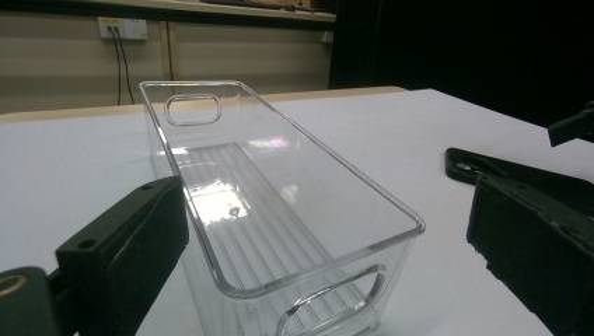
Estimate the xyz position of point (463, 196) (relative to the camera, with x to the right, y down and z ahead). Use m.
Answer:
(0.174, 0.031, 0.315)

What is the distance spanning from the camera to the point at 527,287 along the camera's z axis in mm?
71

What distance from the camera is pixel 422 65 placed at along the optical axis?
52.23 inches

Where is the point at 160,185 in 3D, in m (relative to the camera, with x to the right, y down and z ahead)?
(-0.037, 0.005, 0.083)

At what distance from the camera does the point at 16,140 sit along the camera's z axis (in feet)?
1.03

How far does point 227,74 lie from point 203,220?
1.53 meters

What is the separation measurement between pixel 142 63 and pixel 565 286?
159.4 cm

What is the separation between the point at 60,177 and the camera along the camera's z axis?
0.27 metres

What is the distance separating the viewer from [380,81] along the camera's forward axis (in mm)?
1589

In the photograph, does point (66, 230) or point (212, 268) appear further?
point (66, 230)

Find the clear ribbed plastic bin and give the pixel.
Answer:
[280,210]

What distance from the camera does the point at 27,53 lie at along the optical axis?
114.5cm

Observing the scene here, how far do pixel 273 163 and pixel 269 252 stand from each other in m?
0.09

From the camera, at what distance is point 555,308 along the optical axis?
0.213 feet

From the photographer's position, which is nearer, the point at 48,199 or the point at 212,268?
the point at 212,268

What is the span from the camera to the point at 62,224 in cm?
22.0

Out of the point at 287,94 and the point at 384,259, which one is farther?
the point at 287,94

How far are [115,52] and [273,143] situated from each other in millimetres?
1355
